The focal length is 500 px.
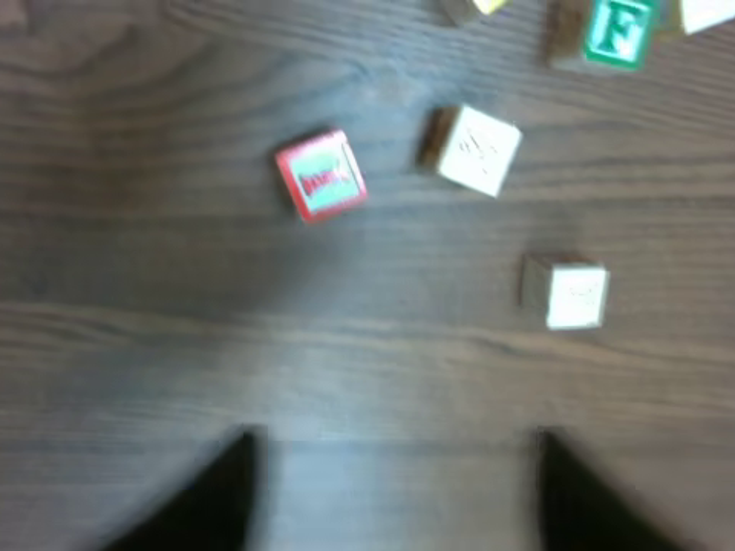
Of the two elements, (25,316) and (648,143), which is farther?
(648,143)

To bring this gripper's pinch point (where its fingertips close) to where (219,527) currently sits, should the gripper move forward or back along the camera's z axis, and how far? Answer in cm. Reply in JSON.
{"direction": "back", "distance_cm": 2.7}

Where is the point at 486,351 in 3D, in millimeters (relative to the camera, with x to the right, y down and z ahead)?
(66, 42, 274)

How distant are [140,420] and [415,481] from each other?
0.156 m

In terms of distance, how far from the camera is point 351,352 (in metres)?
0.261

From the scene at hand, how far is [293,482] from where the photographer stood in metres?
0.278

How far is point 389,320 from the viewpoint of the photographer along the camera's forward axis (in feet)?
0.849

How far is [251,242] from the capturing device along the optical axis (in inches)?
9.26

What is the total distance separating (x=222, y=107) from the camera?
0.216 metres

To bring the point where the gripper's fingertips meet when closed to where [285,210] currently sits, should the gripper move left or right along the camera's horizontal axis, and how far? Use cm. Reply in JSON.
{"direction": "left", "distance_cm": 4.2}

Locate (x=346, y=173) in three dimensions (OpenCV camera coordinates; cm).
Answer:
(-0.8, -4.1, 20.3)

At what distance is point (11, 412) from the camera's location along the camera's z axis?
0.787 feet

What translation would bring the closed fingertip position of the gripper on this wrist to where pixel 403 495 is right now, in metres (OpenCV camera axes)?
(0.018, 0.097, 0.199)

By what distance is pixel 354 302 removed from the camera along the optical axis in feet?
0.829

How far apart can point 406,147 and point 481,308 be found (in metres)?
0.095

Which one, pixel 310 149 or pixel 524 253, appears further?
pixel 524 253

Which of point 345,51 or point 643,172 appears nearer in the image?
point 345,51

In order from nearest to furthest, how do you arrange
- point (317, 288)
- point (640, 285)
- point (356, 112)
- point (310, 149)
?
point (310, 149)
point (356, 112)
point (317, 288)
point (640, 285)

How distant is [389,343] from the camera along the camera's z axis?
263 mm

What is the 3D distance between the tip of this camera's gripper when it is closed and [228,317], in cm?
16.5

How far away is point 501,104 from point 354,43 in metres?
0.075

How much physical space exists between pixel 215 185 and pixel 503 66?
144 mm

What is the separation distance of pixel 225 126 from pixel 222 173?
0.020m

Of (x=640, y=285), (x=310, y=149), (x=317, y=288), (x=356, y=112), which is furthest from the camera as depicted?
(x=640, y=285)

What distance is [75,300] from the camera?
230mm

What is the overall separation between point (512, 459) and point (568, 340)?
0.271 ft

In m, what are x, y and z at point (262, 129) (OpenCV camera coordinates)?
(-0.046, -0.064, 0.221)
